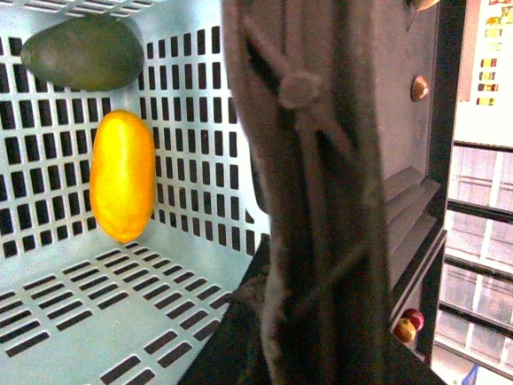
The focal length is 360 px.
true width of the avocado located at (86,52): 5 cm
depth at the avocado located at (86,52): 27 cm
